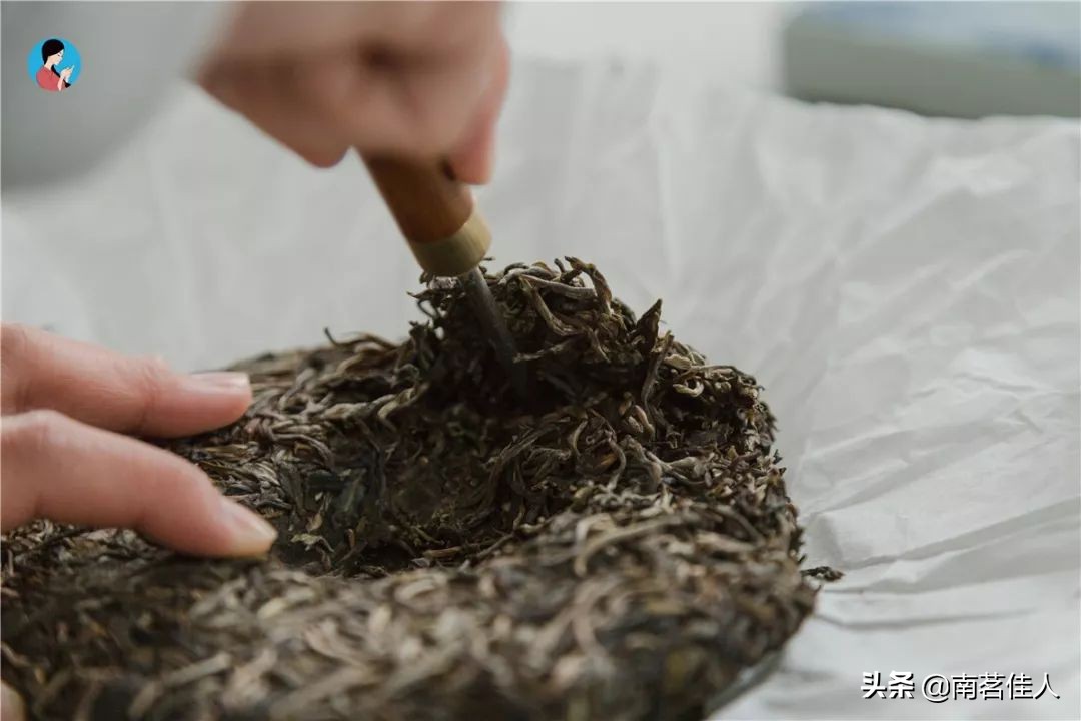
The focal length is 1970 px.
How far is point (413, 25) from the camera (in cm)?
35.9
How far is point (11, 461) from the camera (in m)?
0.39
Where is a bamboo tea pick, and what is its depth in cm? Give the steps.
Pixel: (446, 241)
Edges: (399, 159), (526, 397)
Apparent size = sqrt((526 - 399)**2 + (397 - 159)**2) = 270 px
Physical size ~ 5.8 cm
Distance from the camera = focal length * physical size / apparent size = 1970 * 5.8 / 270 = 42.3 cm
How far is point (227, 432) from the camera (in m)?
0.49
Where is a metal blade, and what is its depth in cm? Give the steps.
Pixel: (495, 328)
Edges: (469, 271), (526, 397)
Apparent size = sqrt((526 - 469)**2 + (397 - 271)**2) = 138 px
Physical size ~ 3.3 cm
Distance from the camera = focal length * physical size / apparent size = 1970 * 3.3 / 138 = 47.1 cm
